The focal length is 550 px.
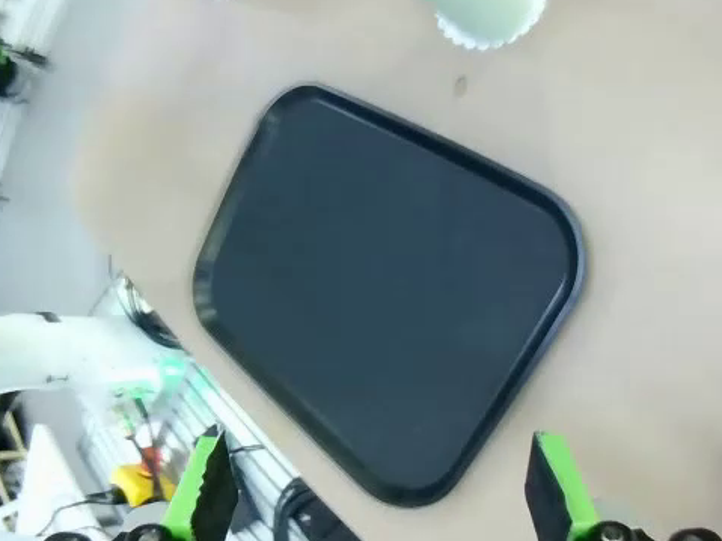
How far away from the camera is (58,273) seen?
2635 millimetres

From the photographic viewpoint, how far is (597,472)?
1.045 ft

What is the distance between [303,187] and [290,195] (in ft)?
0.055

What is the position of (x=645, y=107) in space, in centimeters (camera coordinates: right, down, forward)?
(19.0, -11.2, 32.3)

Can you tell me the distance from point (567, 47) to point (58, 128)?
3235mm

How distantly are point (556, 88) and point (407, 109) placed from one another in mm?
125

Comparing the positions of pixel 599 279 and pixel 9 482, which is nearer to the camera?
pixel 599 279

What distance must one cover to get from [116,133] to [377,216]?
0.473 m

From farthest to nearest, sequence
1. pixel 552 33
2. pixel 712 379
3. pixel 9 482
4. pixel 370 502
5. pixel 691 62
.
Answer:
pixel 9 482 → pixel 370 502 → pixel 552 33 → pixel 691 62 → pixel 712 379

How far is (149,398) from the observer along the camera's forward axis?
79.2 centimetres

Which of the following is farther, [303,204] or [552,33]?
[303,204]

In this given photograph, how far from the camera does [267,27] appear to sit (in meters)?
0.542

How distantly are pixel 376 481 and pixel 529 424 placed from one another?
5.23 inches

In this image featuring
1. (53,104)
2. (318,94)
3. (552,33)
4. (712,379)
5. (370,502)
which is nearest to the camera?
(712,379)

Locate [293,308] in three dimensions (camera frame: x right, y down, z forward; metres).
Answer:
(-0.060, 0.033, 0.481)

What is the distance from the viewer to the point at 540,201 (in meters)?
0.355

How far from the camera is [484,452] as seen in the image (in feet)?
1.201

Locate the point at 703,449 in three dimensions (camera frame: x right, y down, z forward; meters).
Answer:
(0.213, 0.109, 0.281)

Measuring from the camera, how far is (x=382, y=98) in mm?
448

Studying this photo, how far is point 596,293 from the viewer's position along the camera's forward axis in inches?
13.15

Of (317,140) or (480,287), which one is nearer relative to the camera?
(480,287)

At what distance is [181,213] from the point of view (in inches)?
23.34

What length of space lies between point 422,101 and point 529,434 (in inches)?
10.51
